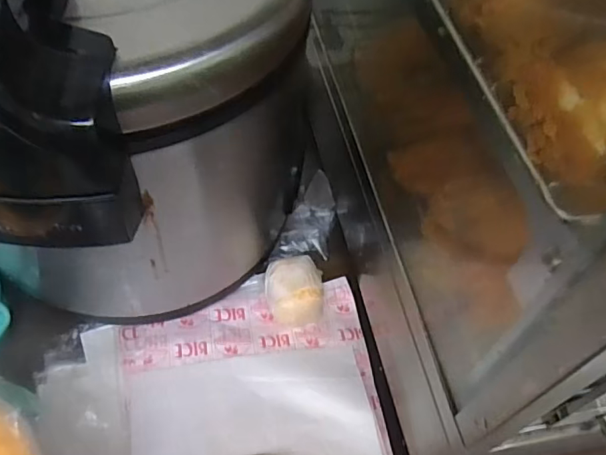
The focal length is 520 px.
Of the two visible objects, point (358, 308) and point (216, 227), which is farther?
point (358, 308)

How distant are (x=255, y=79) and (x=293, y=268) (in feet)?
0.861

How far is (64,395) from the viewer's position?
531 millimetres

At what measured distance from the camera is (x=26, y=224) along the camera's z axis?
41.5 cm

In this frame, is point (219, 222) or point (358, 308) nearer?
point (219, 222)

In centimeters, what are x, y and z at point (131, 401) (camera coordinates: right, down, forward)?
(-18.0, 18.3, 52.3)

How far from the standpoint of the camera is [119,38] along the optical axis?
35.7 centimetres

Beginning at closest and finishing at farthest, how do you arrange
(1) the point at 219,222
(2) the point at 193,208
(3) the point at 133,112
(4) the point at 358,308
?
1. (3) the point at 133,112
2. (2) the point at 193,208
3. (1) the point at 219,222
4. (4) the point at 358,308

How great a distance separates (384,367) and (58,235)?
35.2cm

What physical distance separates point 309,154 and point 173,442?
37.2 centimetres

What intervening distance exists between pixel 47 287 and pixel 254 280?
0.765 ft

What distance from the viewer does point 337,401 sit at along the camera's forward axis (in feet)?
1.784

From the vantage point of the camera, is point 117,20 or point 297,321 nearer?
point 117,20

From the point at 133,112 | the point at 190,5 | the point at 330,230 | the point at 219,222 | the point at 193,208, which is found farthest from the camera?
the point at 330,230

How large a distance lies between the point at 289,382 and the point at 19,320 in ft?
1.040

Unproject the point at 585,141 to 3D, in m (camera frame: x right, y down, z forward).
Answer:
(0.132, -0.039, 0.252)

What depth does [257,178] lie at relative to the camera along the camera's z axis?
543 mm

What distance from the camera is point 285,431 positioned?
1.727 ft

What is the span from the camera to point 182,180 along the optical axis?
0.451m

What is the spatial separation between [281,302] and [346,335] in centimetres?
9.1

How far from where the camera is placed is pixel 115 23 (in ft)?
1.203

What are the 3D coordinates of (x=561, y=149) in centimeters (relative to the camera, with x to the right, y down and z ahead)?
(12.1, -3.5, 25.2)

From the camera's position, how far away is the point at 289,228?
0.721 m
